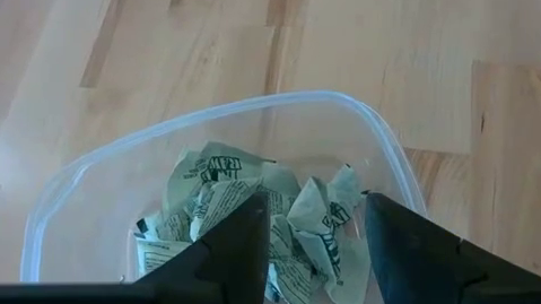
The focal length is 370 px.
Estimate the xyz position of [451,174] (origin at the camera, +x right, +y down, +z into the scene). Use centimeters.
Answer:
(8.2, 1.0, 16.2)

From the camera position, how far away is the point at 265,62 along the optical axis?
0.20 m

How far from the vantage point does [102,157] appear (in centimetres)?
20.3

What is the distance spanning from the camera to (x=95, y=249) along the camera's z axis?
0.19 m

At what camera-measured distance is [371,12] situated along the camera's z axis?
0.640 feet

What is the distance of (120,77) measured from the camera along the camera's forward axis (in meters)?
0.22

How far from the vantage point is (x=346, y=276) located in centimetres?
15.0

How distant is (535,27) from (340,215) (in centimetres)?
13.6

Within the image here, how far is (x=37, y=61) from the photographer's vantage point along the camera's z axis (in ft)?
0.77

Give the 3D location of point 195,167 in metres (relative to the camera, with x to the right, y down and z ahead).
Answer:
(-0.030, 0.006, 0.151)

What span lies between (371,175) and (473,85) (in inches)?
2.64

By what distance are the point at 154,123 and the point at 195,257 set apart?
0.15 m

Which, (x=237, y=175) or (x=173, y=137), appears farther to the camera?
(x=173, y=137)

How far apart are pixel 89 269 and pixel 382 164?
152mm

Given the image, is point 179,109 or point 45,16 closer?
point 179,109

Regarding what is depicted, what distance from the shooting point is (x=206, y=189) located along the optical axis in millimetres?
147

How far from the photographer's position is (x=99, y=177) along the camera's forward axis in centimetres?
20.0

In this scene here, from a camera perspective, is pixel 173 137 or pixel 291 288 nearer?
pixel 291 288

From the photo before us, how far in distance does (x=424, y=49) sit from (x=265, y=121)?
89 mm

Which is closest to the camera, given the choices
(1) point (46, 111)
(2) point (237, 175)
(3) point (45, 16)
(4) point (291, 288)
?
(4) point (291, 288)

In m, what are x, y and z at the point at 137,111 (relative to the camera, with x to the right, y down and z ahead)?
(-0.075, -0.023, 0.208)

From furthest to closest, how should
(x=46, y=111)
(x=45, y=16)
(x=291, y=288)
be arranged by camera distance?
(x=45, y=16)
(x=46, y=111)
(x=291, y=288)

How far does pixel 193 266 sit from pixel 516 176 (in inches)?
5.97
